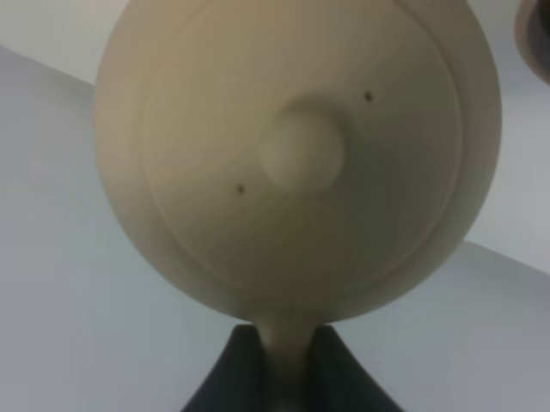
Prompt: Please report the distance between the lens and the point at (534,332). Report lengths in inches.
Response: 13.2 in

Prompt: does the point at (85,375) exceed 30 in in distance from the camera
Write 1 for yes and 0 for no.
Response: 0

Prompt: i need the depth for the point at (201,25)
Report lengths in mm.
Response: 90 mm

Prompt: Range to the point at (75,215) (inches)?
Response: 13.3 in

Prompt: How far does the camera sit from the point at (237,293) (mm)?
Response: 102 mm

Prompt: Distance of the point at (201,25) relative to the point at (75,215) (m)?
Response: 0.276 m

